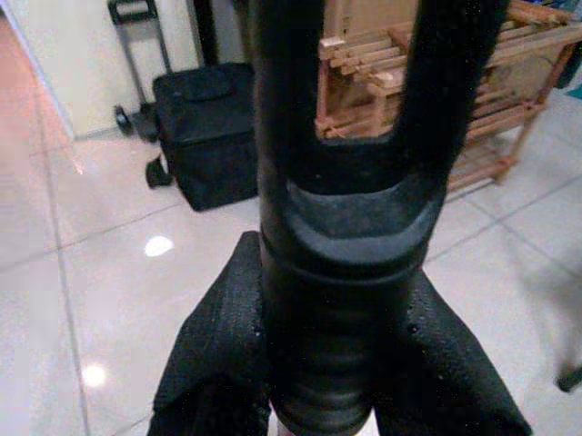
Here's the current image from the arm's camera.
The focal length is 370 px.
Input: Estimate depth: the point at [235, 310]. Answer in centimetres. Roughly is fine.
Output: The depth is 6 cm.
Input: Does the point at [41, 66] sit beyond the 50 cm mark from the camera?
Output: yes
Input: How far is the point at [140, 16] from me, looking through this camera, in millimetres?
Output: Looks like 1202 mm.
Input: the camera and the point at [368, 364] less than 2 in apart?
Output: no
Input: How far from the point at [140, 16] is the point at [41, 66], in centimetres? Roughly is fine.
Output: I get 36 cm.
